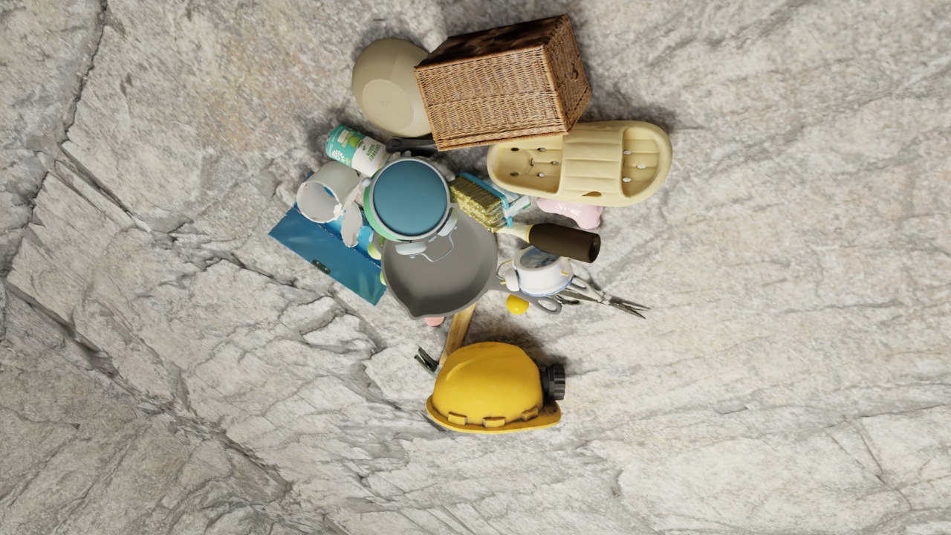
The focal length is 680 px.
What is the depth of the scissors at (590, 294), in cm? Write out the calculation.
Edge pixels: (557, 293), (648, 310)
Real size across the line of sight ~ 15.4 cm
Apparent size = sqrt((648 - 557)**2 + (310 - 293)**2) = 93 px
Depth = focal length * real size / apparent size = 680 * 15.4 / 93 = 112.6 cm
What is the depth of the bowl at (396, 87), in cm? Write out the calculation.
Edge pixels: (392, 37), (392, 135)
Real size across the line of sight ~ 13.9 cm
Apparent size = 135 - 37 = 98 px
Depth = focal length * real size / apparent size = 680 * 13.9 / 98 = 96.4 cm
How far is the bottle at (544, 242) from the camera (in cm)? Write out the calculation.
Edge pixels: (498, 230), (598, 255)
Real size across the line of sight ~ 15.9 cm
Apparent size = sqrt((598 - 498)**2 + (255 - 230)**2) = 103 px
Depth = focal length * real size / apparent size = 680 * 15.9 / 103 = 105.0 cm
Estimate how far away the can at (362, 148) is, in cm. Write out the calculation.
Edge pixels: (329, 133), (386, 162)
Real size across the line of sight ~ 10.1 cm
Apparent size = sqrt((386 - 329)**2 + (162 - 133)**2) = 64 px
Depth = focal length * real size / apparent size = 680 * 10.1 / 64 = 107.3 cm
